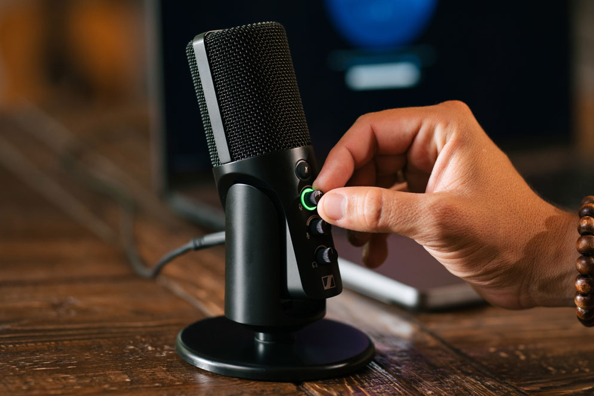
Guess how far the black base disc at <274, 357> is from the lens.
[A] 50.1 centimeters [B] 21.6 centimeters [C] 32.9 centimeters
[A]
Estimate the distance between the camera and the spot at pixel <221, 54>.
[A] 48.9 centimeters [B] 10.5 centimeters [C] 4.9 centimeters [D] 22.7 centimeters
[A]
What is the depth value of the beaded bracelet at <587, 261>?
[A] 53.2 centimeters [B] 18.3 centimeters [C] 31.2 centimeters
[A]
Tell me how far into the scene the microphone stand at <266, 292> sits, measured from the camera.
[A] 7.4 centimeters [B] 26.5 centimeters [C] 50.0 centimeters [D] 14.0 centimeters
[C]
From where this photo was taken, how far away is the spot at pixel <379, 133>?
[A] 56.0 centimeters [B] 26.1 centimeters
[A]
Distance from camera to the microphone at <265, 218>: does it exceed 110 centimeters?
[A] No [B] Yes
[A]
